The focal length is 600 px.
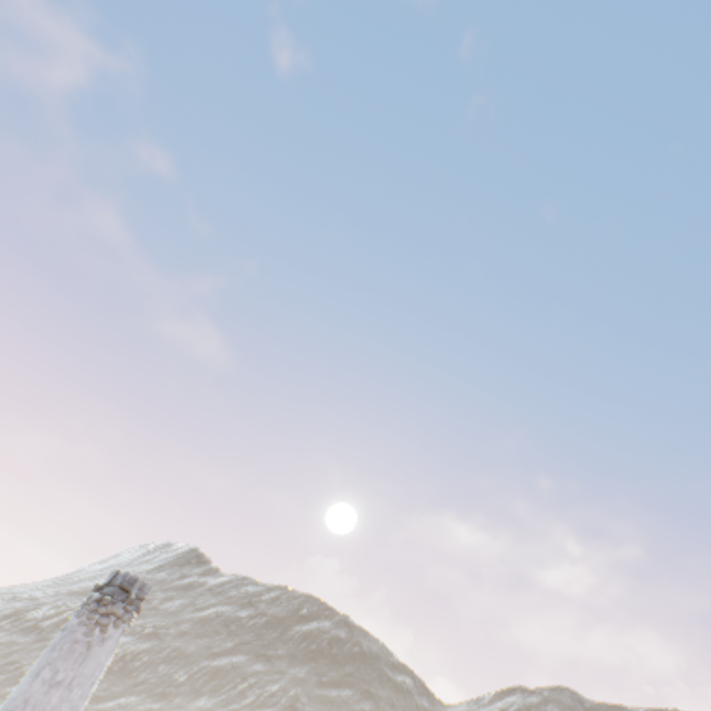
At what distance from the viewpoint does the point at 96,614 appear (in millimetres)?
8795

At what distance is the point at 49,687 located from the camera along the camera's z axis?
8.09 m

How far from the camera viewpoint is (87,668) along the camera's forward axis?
839cm

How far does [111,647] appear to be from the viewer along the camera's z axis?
8726 mm

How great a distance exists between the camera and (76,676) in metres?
8.28

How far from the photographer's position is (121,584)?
30.0 ft
